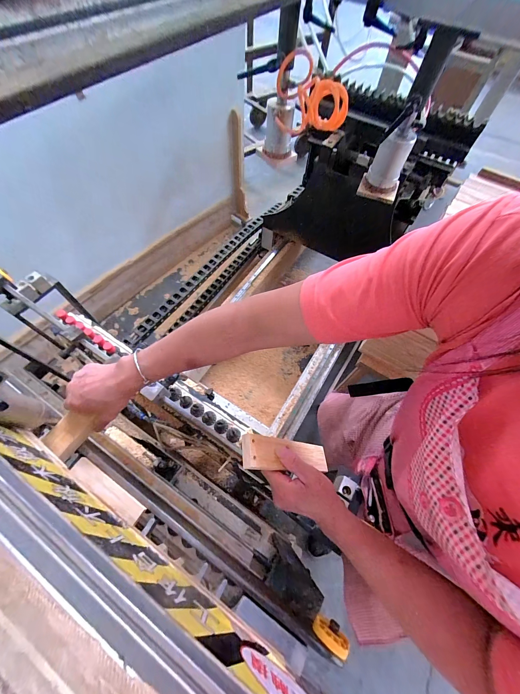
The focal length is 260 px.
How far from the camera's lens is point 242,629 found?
264 mm

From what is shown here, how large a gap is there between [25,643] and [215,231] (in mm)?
1971

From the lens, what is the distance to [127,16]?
0.566 feet

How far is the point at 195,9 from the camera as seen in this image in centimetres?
21.7

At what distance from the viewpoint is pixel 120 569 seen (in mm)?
228

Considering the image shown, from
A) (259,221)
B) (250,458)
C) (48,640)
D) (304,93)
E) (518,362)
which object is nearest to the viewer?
(48,640)

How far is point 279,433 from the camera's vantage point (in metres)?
1.070

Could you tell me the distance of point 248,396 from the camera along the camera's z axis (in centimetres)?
143.5

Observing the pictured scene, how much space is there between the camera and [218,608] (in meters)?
0.270

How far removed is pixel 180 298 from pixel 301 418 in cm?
79.3

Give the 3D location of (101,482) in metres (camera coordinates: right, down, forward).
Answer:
(-0.240, 0.205, 0.395)

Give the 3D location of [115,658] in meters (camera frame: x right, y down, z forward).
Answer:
(-0.084, 0.181, 0.151)

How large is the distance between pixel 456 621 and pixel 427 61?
0.838 m

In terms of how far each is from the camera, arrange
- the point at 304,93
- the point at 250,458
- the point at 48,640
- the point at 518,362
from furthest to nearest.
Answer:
the point at 304,93 > the point at 250,458 > the point at 518,362 > the point at 48,640

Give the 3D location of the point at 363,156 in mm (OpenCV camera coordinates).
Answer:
(440, -813, 1112)

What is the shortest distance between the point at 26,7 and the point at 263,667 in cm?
48.1

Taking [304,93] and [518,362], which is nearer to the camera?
[518,362]

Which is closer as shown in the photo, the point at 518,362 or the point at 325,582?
the point at 518,362

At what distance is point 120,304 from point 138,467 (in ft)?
4.233

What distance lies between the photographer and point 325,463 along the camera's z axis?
1.439 feet

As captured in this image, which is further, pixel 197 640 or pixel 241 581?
pixel 241 581

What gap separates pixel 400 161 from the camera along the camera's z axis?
61.3cm

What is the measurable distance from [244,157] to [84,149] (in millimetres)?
1619
